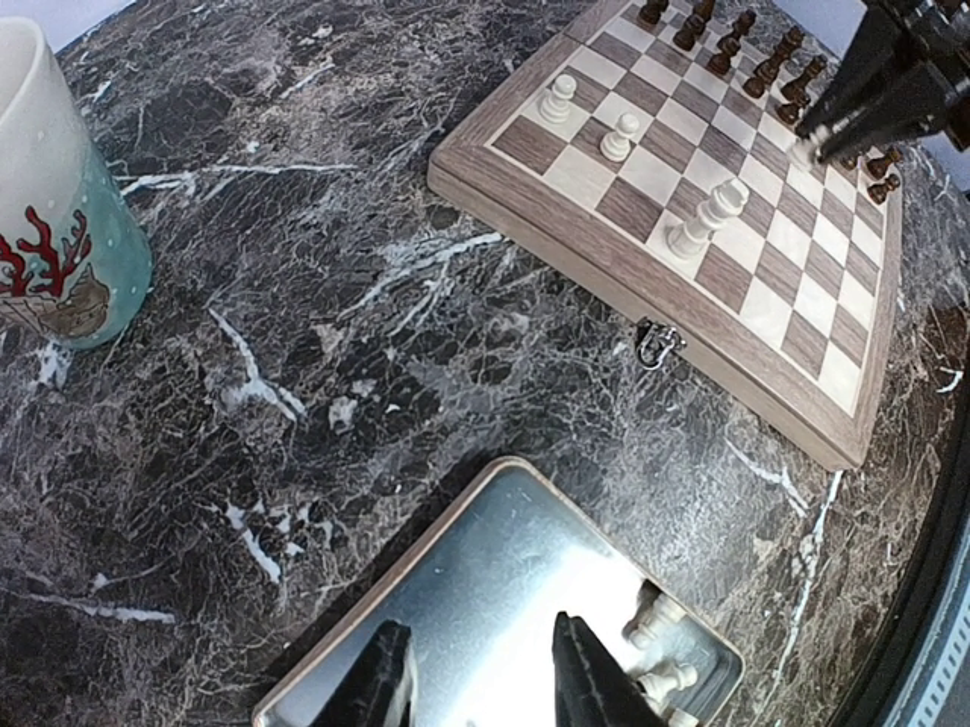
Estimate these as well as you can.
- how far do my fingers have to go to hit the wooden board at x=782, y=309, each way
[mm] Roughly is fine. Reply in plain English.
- About 166 millimeters to the right, 14 millimeters up and 178 millimeters forward.
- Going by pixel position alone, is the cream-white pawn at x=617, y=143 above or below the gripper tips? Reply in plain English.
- In the 2D image, the cream-white pawn at x=617, y=143 is above the gripper tips.
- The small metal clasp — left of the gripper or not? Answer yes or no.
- no
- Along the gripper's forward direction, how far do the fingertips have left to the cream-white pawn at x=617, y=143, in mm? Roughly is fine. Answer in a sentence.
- I'd say 212 millimeters.
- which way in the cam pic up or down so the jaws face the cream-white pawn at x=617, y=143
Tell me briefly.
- Up, in the image.
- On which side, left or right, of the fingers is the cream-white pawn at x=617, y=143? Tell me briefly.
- The cream-white pawn at x=617, y=143? right.
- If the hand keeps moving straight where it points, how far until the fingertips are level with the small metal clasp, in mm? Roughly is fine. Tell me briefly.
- 172 millimeters along the approach axis.
